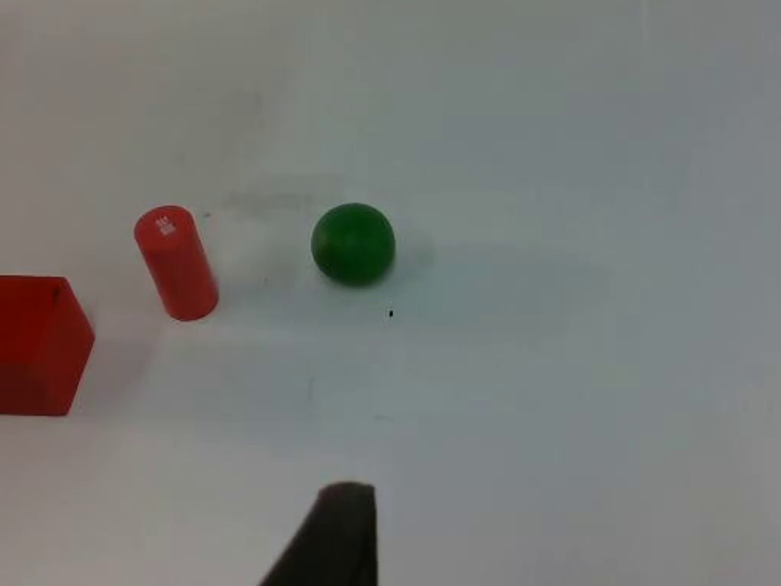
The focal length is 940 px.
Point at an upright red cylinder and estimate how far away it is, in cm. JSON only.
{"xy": [178, 263], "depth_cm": 46.1}
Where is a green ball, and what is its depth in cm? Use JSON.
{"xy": [353, 243], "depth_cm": 48.1}
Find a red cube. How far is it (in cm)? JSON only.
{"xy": [14, 342], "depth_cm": 42.5}
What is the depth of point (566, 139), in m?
0.577
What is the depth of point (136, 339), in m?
0.491
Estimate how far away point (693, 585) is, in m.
0.393
